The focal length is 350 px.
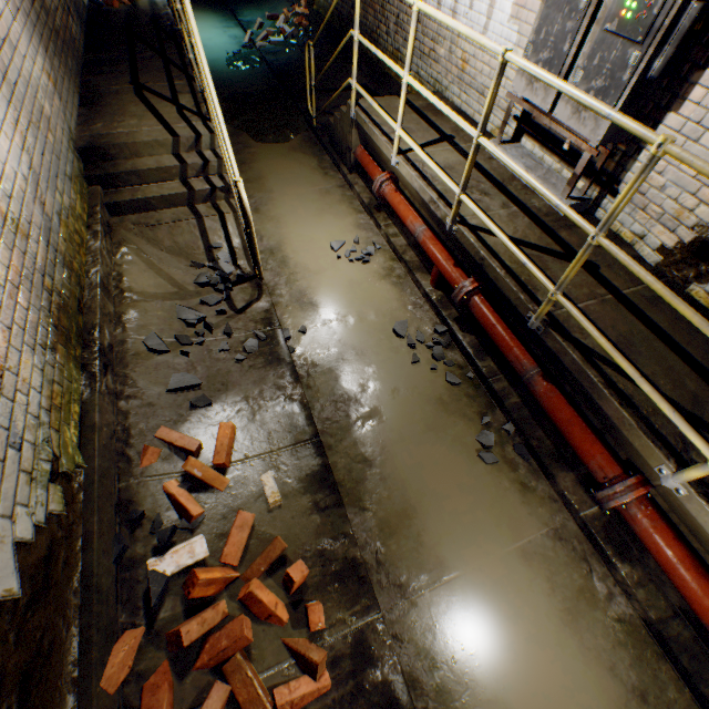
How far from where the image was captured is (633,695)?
2.20 meters

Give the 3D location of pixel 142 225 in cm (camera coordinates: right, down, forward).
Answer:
(-226, -137, 378)

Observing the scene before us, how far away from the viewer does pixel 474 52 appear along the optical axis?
428 cm

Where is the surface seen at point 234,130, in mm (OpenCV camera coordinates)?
(-2087, -3896, 6156)

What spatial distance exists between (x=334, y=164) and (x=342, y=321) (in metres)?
3.27

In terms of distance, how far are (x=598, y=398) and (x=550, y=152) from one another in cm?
280

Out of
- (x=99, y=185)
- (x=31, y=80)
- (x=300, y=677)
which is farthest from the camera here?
(x=99, y=185)

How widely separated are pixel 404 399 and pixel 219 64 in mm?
8946

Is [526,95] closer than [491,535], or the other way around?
[491,535]

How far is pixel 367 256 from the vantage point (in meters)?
4.34

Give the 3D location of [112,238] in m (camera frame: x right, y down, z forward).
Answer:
(-2.48, -1.19, 3.64)

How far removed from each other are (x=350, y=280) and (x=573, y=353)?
247cm

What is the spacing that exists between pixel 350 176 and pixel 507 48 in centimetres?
325

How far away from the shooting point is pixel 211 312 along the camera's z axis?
3.53 meters

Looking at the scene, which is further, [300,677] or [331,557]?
[331,557]

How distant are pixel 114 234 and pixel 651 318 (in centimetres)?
494

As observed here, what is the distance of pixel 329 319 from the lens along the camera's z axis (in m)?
3.81

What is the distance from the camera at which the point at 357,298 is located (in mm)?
4012

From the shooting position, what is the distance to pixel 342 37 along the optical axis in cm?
722

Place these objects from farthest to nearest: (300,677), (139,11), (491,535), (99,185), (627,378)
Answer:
(139,11), (99,185), (491,535), (627,378), (300,677)

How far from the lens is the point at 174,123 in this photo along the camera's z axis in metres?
4.07

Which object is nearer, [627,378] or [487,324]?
[627,378]

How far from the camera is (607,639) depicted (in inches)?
92.6
